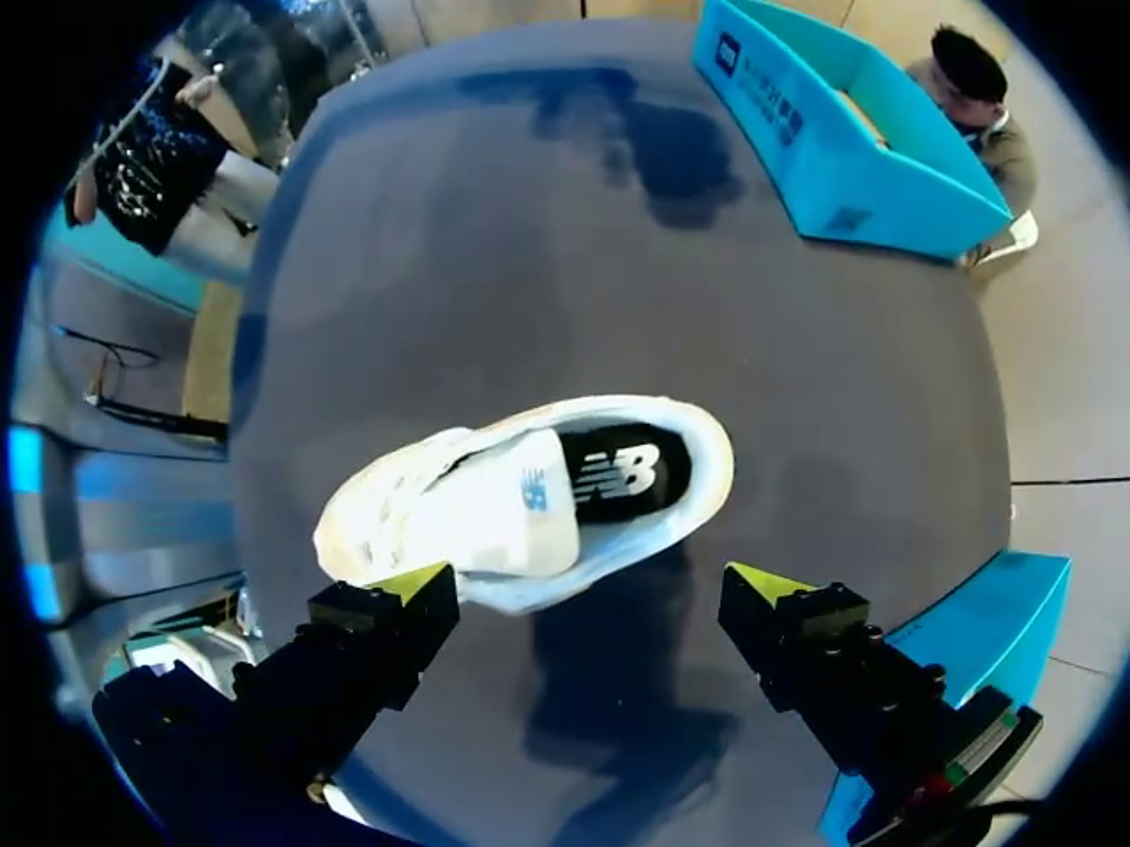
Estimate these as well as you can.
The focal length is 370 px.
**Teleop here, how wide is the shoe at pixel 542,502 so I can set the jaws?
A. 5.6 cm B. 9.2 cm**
B. 9.2 cm

